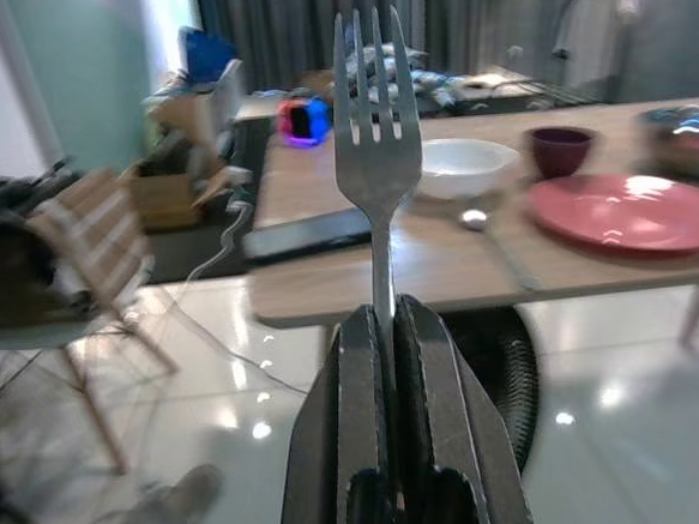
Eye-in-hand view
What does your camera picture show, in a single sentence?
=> It shows a gripper holding a silver fork upright in a room with a table of dishes blurred in the background.
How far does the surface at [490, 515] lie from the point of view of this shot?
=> 6.2 cm
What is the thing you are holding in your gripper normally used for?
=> It is a fork, normally used for picking up food and eating it.
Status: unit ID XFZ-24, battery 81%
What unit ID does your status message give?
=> XFZ-24
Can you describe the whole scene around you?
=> My dark gripper is holding a metal fork upright in front of a wooden table. On the table are a white bowl, a dark purple cup, a pink plate, a spoon and a dark flat object. Behind and to the left are a chair, a cardboard box, a white cable on a shiny tiled floor and grey curtains.
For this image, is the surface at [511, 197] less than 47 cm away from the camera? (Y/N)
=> N
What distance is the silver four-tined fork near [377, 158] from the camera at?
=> 12.9 cm
